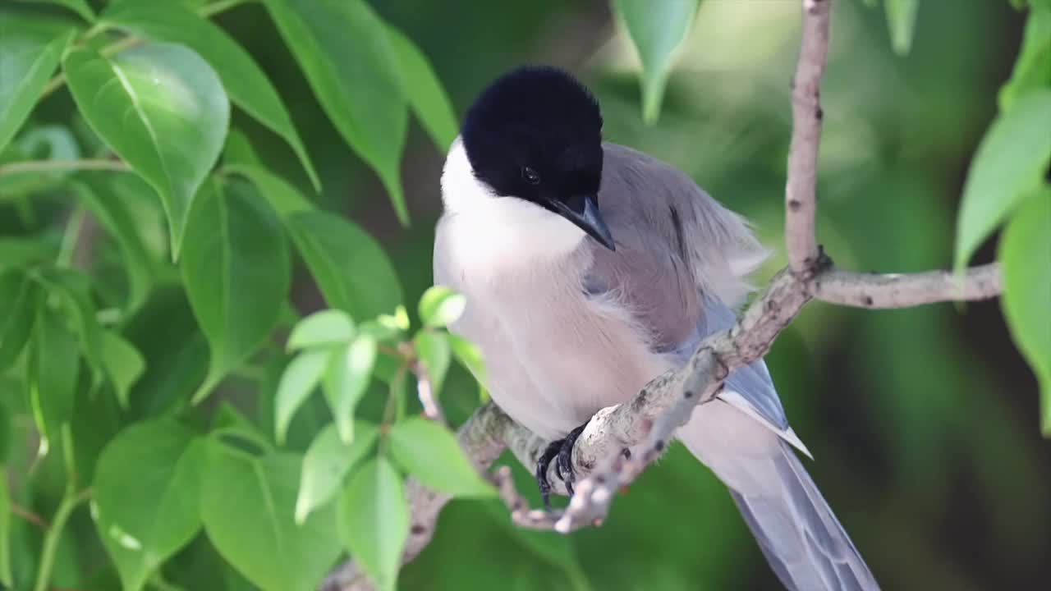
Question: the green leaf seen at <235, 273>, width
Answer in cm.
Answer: 2.5 centimeters

